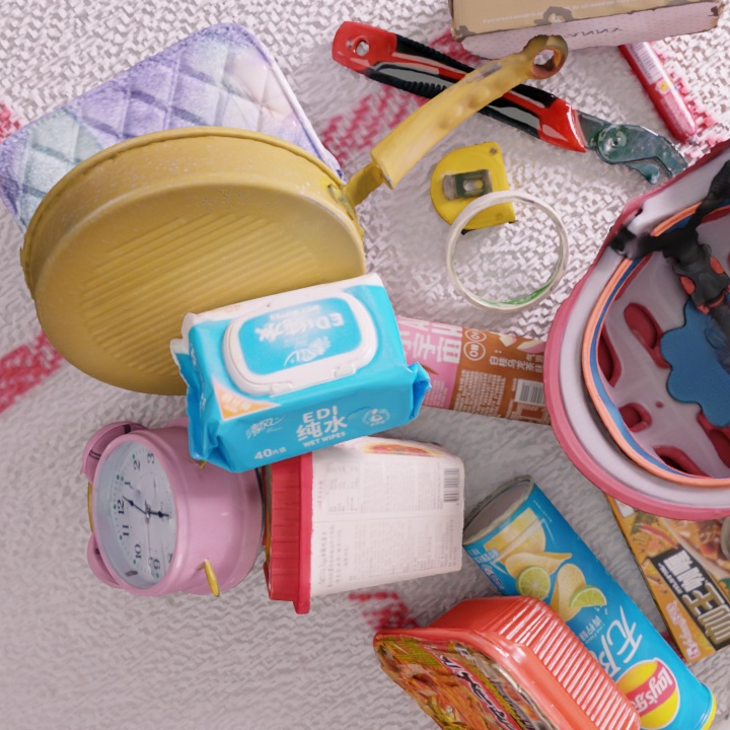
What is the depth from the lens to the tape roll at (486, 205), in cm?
63.9
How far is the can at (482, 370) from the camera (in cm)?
63.7
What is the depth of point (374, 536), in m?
0.560
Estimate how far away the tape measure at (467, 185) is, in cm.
64.1
